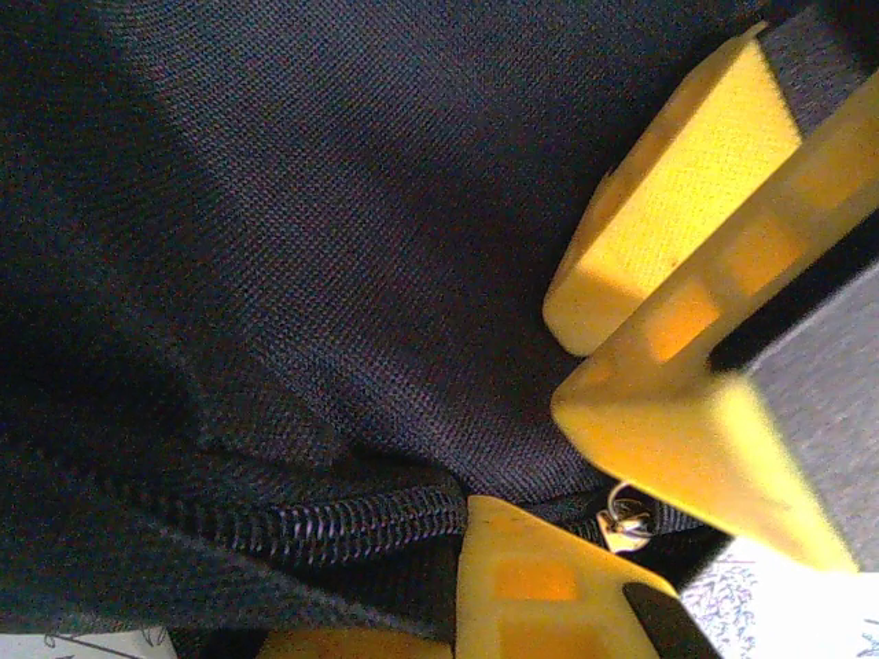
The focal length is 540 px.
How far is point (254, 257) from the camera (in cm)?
8.8
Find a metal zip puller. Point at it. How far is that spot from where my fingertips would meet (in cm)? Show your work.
Where the fingertips would meet: pixel (454, 526), depth ≈ 9.4 cm
Metal zip puller: pixel (624, 525), depth ≈ 10.1 cm
Ahead = object depth − fingertip depth = 10.1 − 9.4 = 0.7 cm
Right of the fingertips ≈ 3.2 cm
Down from the fingertips ≈ 0.3 cm
Straight-line distance = √(ahead² + right² + down²) = √(0.7² + 3.2² + 0.3²) = 3.3 cm
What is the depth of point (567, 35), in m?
0.123
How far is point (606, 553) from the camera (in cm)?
7.1
